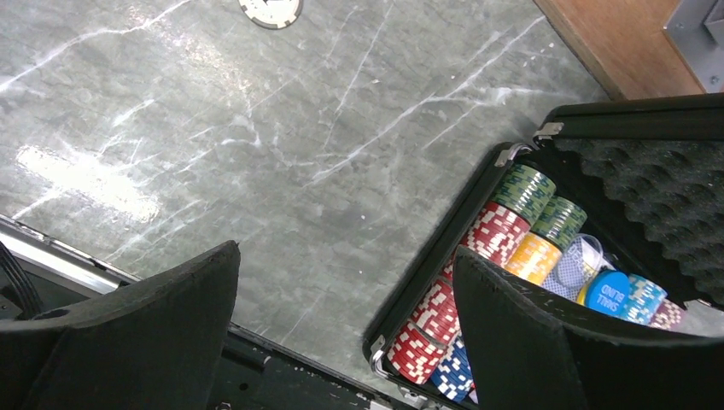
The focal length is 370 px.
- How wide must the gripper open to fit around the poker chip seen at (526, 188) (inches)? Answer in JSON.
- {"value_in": 1.5}
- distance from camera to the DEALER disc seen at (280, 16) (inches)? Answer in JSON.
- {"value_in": 9.1}
